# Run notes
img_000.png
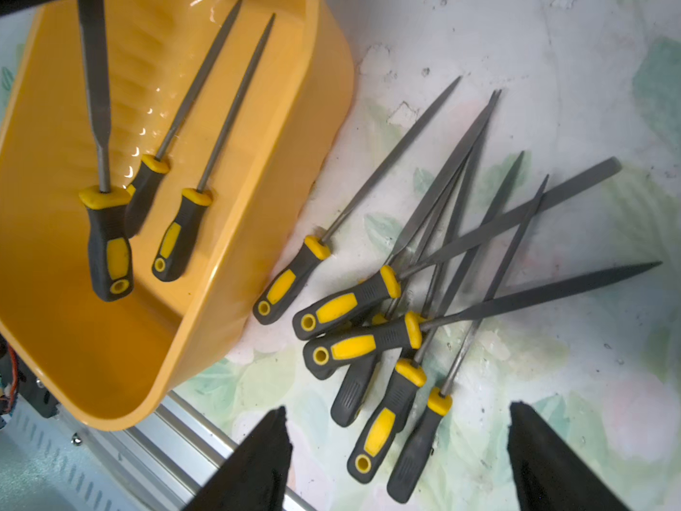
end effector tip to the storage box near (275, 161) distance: 0.102 m
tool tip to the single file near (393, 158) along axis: 0.119 m
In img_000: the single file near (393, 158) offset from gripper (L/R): right by 0.002 m
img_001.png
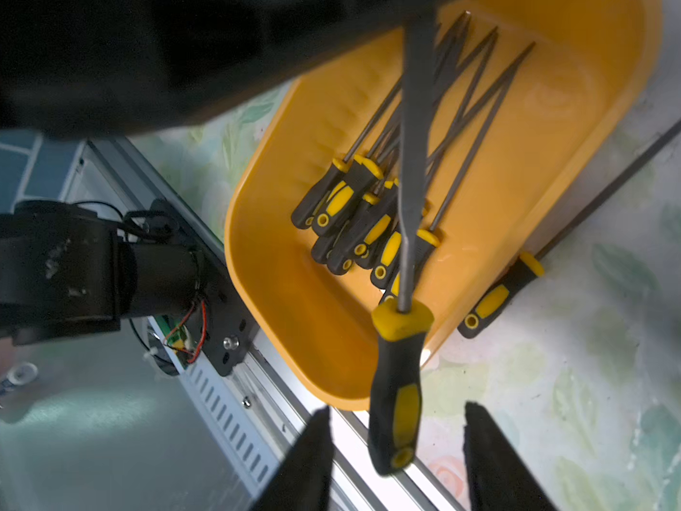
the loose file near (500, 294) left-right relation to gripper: right
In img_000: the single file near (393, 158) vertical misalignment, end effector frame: up by 0.041 m
